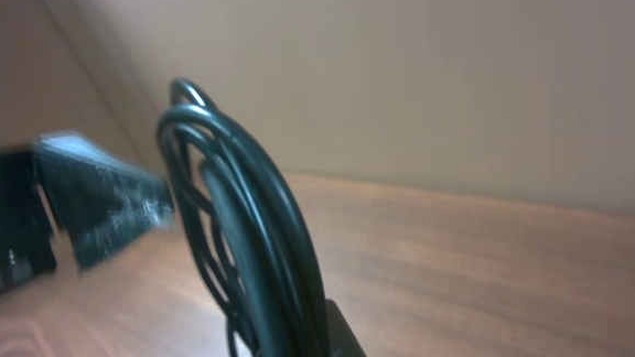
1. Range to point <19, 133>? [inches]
31 in.
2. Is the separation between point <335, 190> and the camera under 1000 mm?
Yep.
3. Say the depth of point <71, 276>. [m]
0.79 m.
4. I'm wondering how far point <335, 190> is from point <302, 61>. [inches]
11 in.
